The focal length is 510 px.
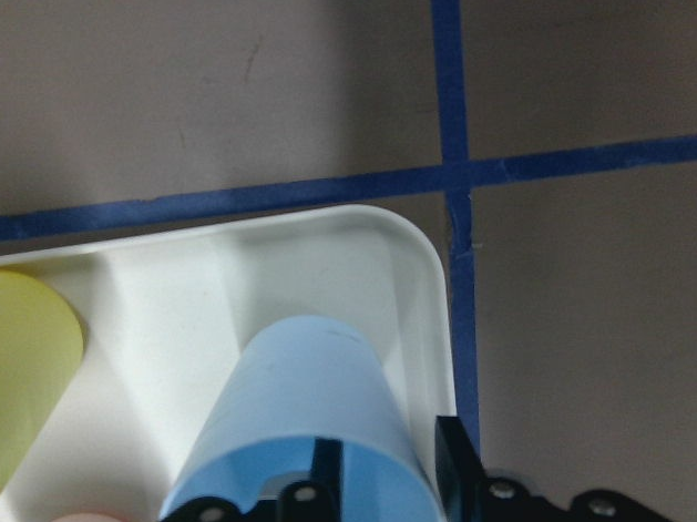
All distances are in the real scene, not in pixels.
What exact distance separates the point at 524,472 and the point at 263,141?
0.190 m

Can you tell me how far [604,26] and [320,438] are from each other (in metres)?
0.170

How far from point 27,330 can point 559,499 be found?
0.788ft

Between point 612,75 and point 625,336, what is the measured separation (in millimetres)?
108

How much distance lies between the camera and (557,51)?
0.605ft

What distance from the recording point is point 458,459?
0.129 m

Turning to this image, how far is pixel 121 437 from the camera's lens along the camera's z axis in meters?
0.224

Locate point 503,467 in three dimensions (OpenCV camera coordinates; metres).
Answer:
(0.072, 0.096, 0.239)

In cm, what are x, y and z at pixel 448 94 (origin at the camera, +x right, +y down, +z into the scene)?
(3.6, -6.1, 18.8)

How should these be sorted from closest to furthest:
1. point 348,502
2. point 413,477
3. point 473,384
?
point 413,477 < point 348,502 < point 473,384

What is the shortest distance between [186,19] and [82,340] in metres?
0.130

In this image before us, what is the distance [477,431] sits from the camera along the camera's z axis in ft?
0.764

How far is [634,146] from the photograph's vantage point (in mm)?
196

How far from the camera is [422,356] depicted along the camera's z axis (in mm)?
216

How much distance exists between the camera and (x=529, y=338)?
21.9 cm

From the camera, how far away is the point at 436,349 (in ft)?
0.700

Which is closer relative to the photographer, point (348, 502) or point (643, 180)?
point (348, 502)

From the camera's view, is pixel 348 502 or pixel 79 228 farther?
pixel 79 228

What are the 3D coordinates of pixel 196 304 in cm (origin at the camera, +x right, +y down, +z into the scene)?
(-6.1, 1.7, 20.7)

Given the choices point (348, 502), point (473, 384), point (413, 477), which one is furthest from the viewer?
point (473, 384)

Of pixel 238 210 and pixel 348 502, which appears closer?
pixel 348 502

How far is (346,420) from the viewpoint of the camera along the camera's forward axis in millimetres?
135

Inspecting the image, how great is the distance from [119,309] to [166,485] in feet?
0.288
